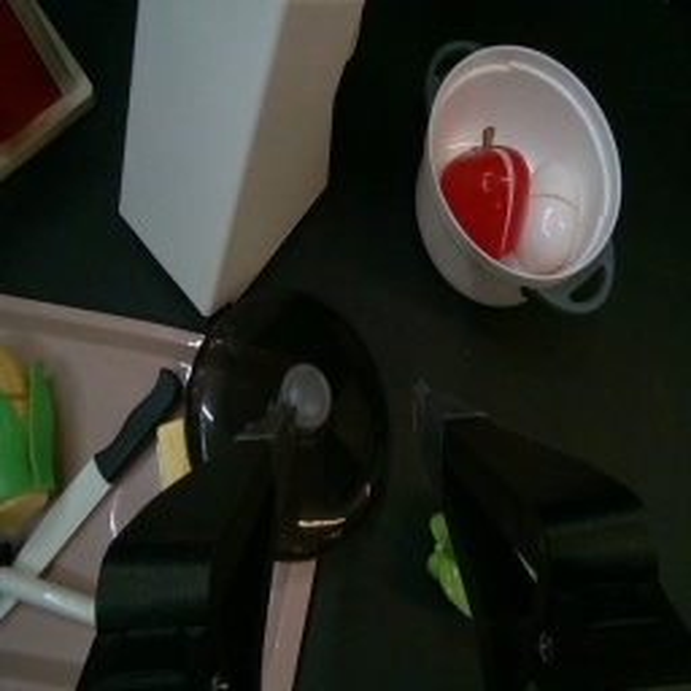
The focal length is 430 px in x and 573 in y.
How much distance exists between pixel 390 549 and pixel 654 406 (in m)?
0.196

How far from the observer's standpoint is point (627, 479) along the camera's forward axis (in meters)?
0.272

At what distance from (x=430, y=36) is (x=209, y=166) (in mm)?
222

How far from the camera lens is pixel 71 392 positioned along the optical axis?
0.243 metres

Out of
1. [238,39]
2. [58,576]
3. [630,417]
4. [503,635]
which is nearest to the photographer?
[503,635]

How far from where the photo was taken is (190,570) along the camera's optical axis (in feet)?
0.229

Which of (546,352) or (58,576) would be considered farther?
(546,352)

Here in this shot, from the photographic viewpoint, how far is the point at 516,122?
0.945 feet

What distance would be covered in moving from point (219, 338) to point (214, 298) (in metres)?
0.022

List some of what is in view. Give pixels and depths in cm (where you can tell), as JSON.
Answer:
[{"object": "white box", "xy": [244, 139], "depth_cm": 18.8}, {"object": "pink tray", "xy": [82, 365], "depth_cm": 24.8}, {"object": "pot lid", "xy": [298, 419]}, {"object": "white pot", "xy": [462, 263], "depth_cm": 26.0}]

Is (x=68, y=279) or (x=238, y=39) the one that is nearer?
(x=238, y=39)

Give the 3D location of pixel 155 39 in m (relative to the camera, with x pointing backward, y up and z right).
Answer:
(-0.186, 0.103, -0.085)

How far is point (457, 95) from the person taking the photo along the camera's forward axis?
277 mm

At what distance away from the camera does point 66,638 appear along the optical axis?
21.6 centimetres

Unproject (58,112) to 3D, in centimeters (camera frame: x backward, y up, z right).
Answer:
(-26.6, 11.3, -18.4)

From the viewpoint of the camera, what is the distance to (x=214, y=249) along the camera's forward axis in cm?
22.2

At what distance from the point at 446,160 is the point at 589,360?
14.2cm

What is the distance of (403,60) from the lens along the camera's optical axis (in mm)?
325
